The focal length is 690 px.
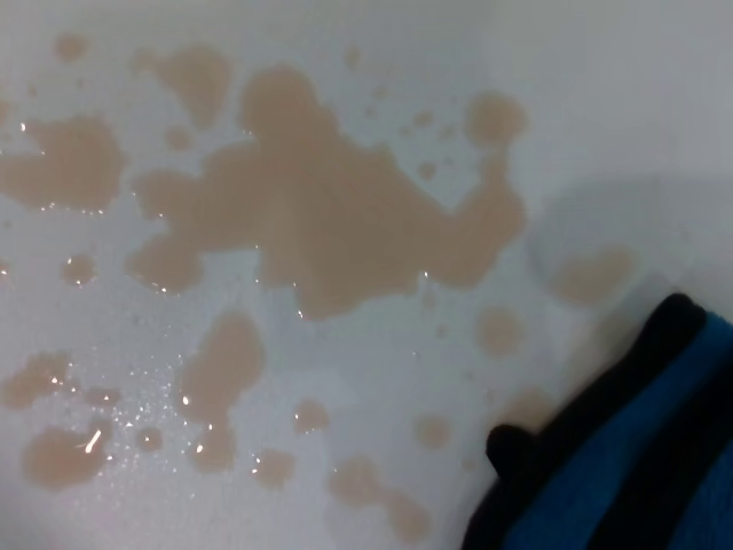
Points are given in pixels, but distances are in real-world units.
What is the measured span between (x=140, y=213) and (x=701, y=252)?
0.16 metres

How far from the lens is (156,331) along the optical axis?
7.64 inches

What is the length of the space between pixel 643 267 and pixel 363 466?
0.10 metres

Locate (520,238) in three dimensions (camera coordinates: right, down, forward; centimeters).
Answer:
(4.1, -1.1, 19.7)

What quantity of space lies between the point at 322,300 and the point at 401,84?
0.212 ft

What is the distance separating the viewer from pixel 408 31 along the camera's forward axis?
0.632 feet

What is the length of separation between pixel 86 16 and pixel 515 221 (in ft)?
0.43

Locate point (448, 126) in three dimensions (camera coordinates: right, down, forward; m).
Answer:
(0.021, -0.042, 0.195)

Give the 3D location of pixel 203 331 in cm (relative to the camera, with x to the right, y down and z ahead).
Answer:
(-4.8, 1.5, 19.4)

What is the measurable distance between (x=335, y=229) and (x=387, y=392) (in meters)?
0.05

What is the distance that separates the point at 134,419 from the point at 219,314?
0.04 meters

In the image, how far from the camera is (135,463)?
0.633ft

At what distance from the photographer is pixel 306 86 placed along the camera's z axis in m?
0.19

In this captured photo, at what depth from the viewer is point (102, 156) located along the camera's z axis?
0.637ft

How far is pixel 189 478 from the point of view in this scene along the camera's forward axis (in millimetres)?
193

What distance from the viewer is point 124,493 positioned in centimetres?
19.3

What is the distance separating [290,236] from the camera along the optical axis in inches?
7.68

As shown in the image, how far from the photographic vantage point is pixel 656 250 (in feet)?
0.65
